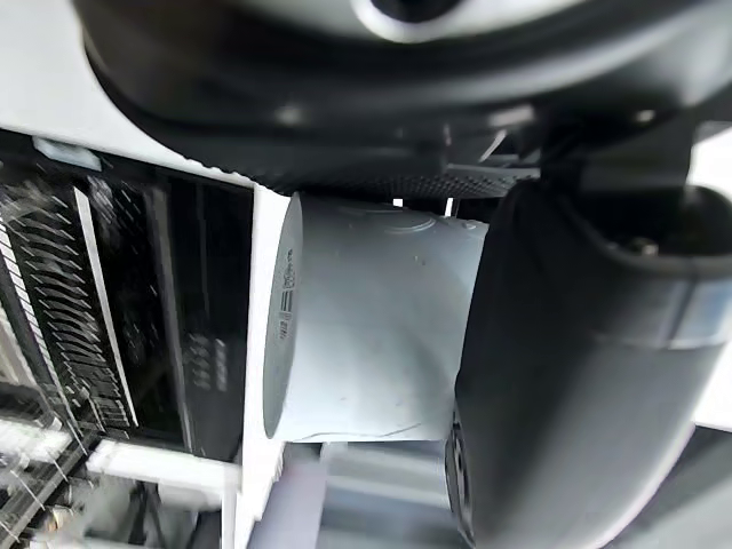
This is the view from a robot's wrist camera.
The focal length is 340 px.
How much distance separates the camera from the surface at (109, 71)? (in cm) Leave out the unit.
4.6

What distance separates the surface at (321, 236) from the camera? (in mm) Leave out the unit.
73

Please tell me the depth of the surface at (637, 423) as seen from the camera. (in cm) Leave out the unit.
4.5

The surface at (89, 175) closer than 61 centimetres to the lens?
yes

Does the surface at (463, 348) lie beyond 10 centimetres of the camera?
no

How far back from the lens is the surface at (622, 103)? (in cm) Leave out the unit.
4.1

